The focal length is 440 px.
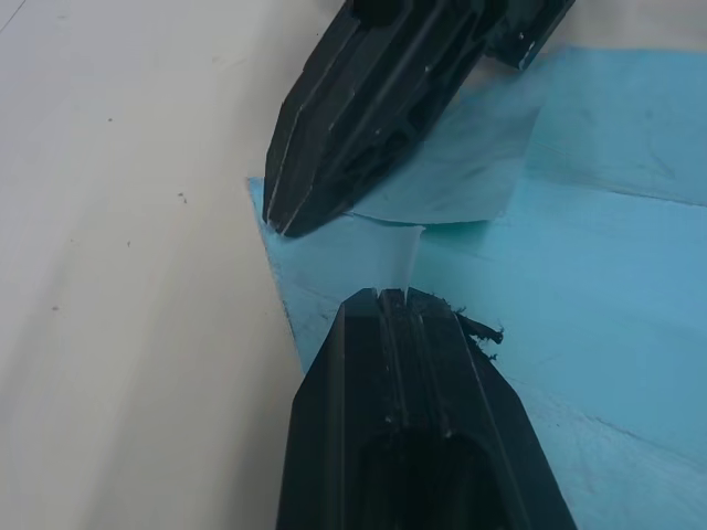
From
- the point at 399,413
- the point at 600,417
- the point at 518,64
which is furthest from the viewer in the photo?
the point at 518,64

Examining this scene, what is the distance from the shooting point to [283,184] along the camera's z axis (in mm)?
100

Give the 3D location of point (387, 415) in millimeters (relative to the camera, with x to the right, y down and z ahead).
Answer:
(4, 20, 57)

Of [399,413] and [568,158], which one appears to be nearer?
[399,413]

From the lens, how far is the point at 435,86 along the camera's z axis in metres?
0.090

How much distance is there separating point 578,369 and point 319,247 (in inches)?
2.49

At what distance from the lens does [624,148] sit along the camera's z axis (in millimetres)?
103

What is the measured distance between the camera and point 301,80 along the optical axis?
0.314 feet

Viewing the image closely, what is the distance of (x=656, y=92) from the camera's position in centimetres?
10.8

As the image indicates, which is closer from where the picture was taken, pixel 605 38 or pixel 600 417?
pixel 600 417

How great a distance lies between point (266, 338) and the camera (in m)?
0.103

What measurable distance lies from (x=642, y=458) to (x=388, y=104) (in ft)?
0.264

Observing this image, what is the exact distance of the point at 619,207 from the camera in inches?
3.85

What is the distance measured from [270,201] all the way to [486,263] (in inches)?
2.07

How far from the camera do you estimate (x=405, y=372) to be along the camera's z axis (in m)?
0.063

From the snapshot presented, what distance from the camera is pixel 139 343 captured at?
0.106 metres

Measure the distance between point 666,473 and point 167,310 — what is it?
0.109 metres

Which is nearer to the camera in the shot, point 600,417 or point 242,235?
point 600,417

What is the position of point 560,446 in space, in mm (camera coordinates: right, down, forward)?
(38, 33, 79)

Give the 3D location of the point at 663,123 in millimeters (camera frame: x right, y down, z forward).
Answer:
(75, -34, 104)

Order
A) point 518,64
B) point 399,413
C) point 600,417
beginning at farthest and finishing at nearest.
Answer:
point 518,64
point 600,417
point 399,413

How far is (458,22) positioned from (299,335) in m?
0.074

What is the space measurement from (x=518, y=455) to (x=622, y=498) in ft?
0.104
